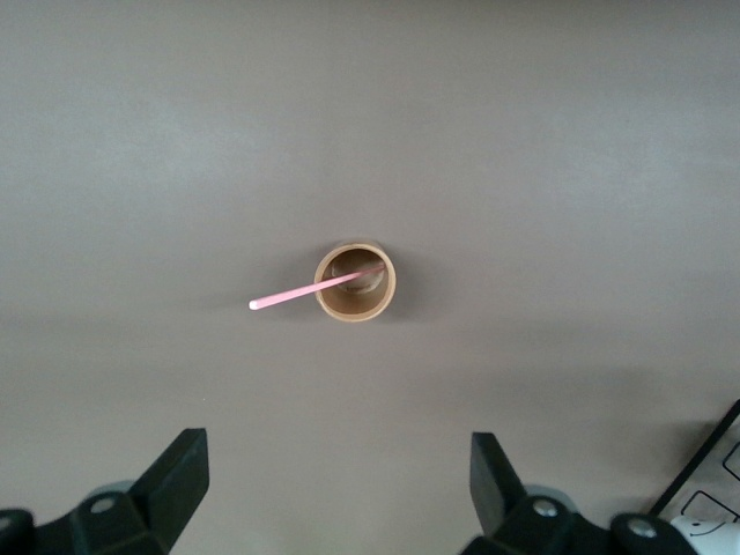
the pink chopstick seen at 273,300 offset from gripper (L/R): Left by 7.2 centimetres
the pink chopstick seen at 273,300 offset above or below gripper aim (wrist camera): Up by 1.6 centimetres
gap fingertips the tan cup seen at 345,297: 37.9 centimetres
